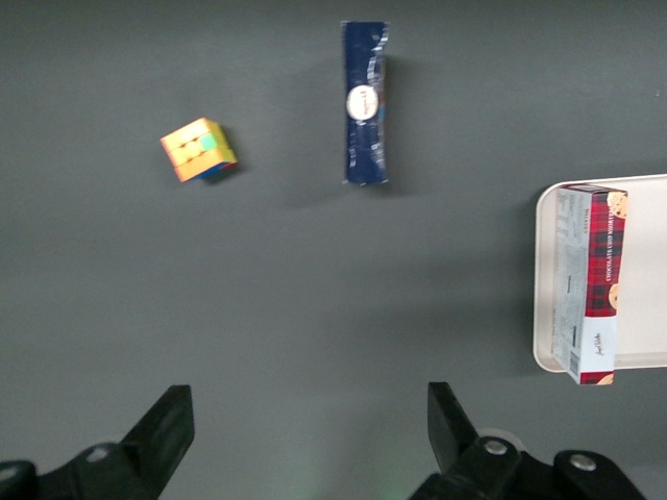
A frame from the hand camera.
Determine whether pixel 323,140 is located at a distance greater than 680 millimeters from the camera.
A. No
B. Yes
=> A.
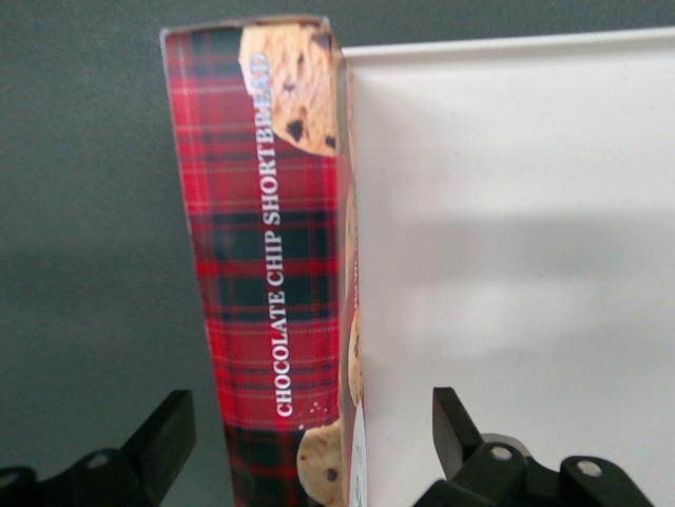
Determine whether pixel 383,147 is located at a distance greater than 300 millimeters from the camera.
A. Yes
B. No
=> B.
